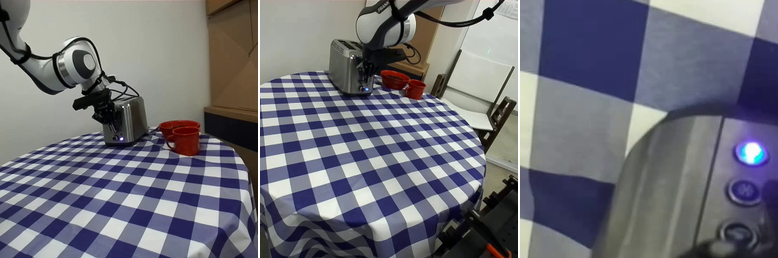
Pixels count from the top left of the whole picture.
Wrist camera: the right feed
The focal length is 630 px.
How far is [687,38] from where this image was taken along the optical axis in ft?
0.79

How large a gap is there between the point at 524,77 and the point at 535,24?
0.02 meters

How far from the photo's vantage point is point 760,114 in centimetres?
23.3

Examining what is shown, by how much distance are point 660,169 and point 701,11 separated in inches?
2.43

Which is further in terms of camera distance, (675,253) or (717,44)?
(717,44)

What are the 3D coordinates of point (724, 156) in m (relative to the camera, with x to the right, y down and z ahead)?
(0.026, 0.009, 0.212)

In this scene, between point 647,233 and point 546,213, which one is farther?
point 546,213

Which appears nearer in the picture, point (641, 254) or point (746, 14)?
point (641, 254)

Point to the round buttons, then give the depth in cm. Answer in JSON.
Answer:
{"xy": [743, 193], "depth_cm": 19.8}

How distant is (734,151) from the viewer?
8.33 inches

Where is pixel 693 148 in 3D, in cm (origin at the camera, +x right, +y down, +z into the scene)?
(1.5, 0.7, 21.7)

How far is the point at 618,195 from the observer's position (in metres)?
0.23

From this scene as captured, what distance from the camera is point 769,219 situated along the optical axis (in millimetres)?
148

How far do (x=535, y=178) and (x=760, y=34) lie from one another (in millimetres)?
125

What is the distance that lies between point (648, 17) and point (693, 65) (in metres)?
0.03

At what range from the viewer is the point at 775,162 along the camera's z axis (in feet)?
0.68

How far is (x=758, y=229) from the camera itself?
18.8cm

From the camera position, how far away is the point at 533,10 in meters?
0.25
